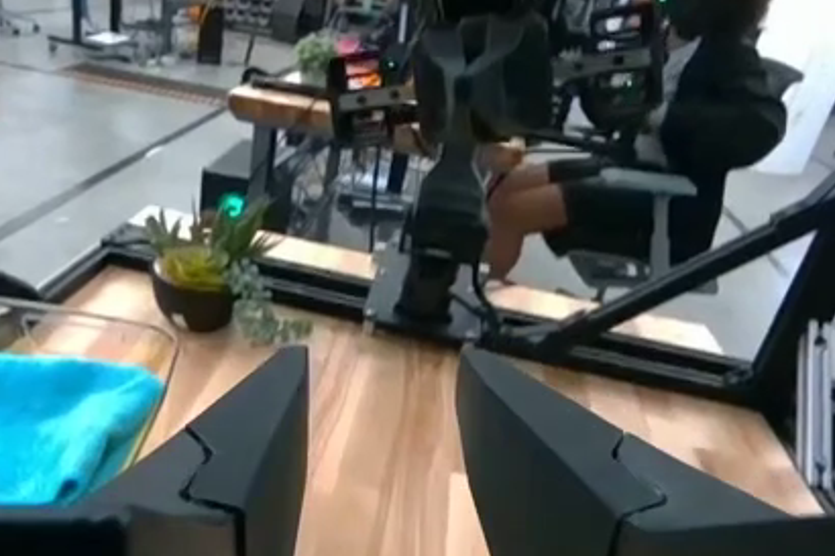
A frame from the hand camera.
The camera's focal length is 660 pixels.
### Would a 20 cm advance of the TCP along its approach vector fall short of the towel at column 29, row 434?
Yes.

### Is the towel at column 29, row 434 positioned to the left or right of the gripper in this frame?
Left.

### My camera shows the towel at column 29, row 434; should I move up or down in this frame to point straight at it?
Down.

